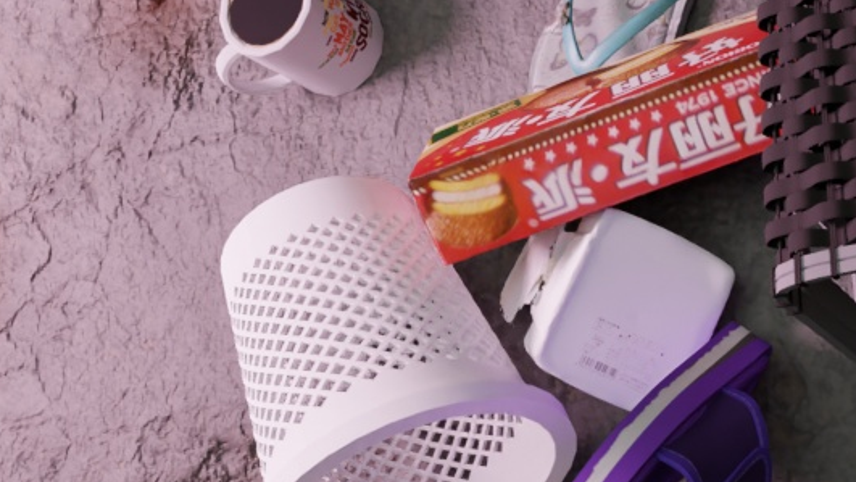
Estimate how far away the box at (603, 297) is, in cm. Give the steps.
Edges: (521, 250), (703, 345)
Actual size ≈ 12.8 cm
Size in pixels = √((703 - 521)² + (345 - 250)²) = 205 px
Focal length ≈ 1480 px
Depth = focal length × actual size / size in pixels = 1480 × 12.8 / 205 = 92.4 cm
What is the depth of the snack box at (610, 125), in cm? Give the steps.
Edges: (415, 204), (761, 82)
Actual size ≈ 21.8 cm
Size in pixels = √((761 - 415)² + (204 - 82)²) = 367 px
Depth = focal length × actual size / size in pixels = 1480 × 21.8 / 367 = 87.9 cm
